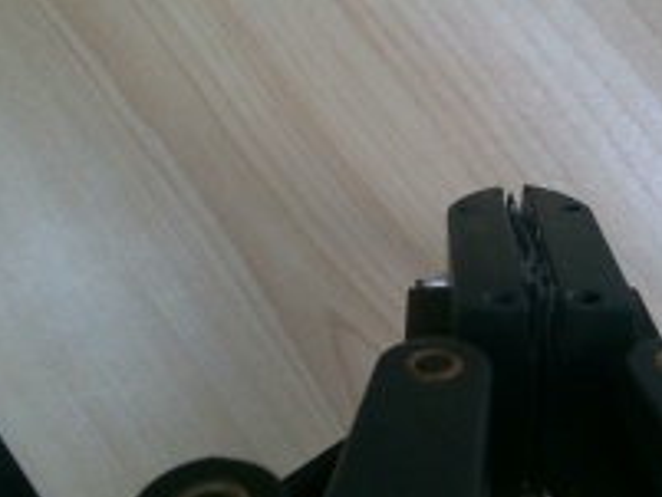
**Compared with the spot at pixel (634, 360), is the spot at pixel (261, 110) farther from the camera? Answer yes or no.**
Yes

**How far does the camera sit from the spot at pixel (275, 100)? (in millimetres) Just the number.**
213

**Where along the depth axis is the spot at pixel (103, 488), counting from the camera? (in millimetres) Just the number.**
224

**Which of the two, the spot at pixel (261, 383) or the spot at pixel (630, 380), is further from the camera?**
spot at pixel (261, 383)

**What's the distance to the spot at pixel (146, 245) from the camera position? (in millimetres) Just the number.**
222

